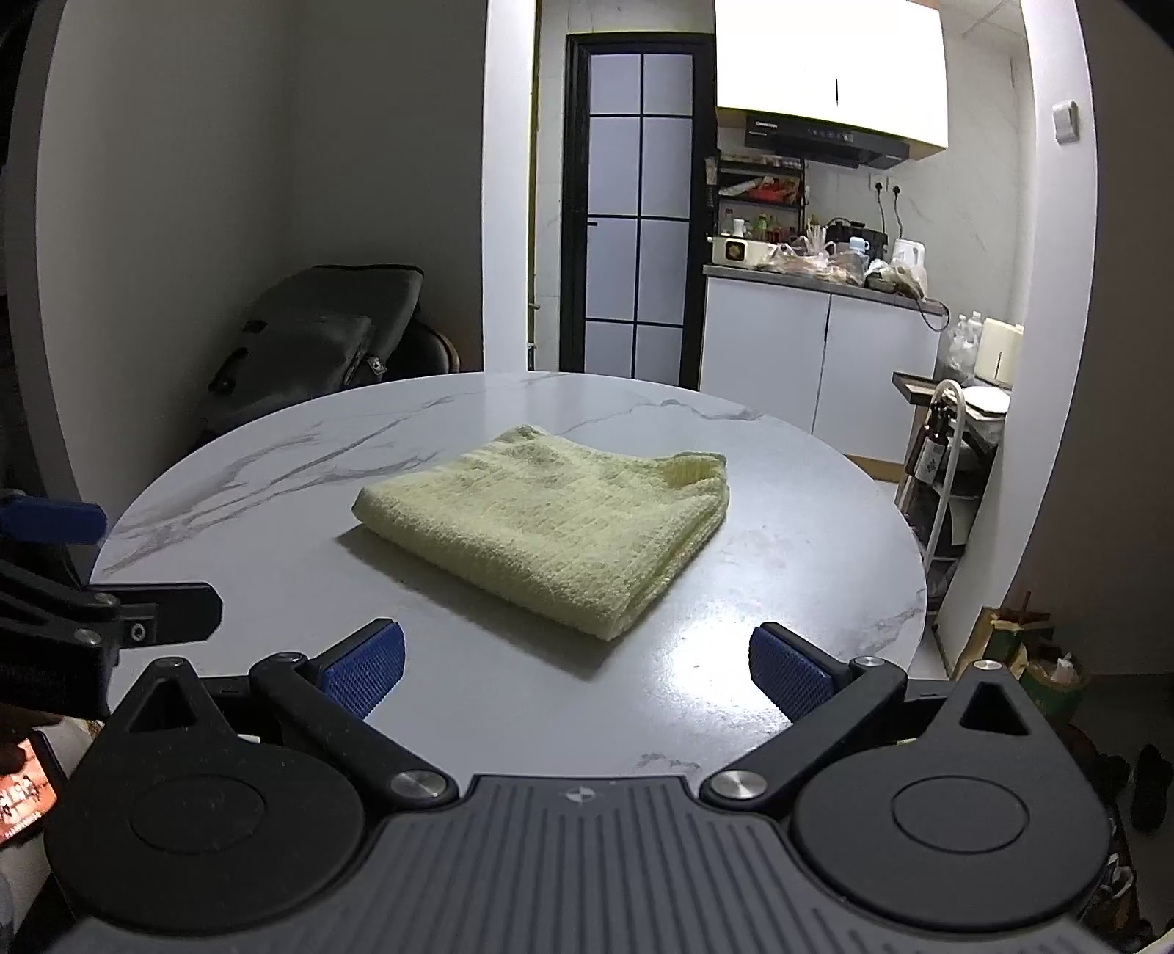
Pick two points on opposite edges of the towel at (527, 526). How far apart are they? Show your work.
True size: about 18.8 cm
Endpoints: (356, 500), (696, 552)
Size in the image = sqrt((696 - 356)^2 + (552 - 500)^2) = 344 px
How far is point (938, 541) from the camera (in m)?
1.174
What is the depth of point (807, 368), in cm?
197.1
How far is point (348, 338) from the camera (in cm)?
81.4
